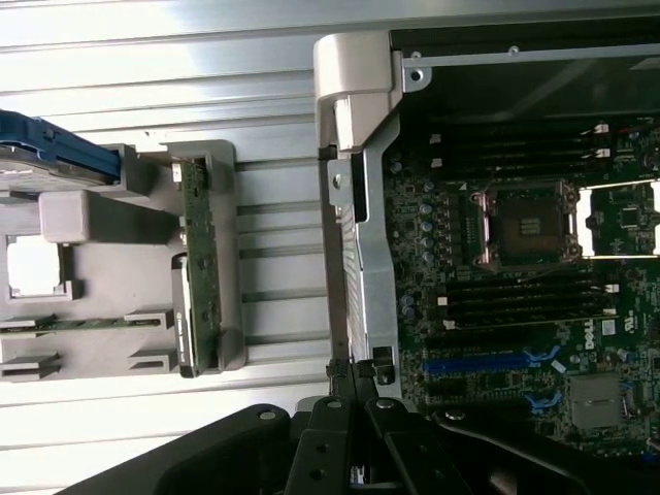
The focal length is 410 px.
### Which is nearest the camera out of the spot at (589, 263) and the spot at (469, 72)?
That would be the spot at (469, 72).

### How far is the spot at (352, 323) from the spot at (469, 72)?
~17.7 cm

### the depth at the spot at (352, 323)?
The spot at (352, 323) sits about 29.4 cm away.

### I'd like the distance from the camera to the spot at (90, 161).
That's 28.6 cm.

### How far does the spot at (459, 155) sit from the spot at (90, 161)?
29.0 cm or so.

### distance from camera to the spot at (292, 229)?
The camera is 37.0 cm from the spot at (292, 229).

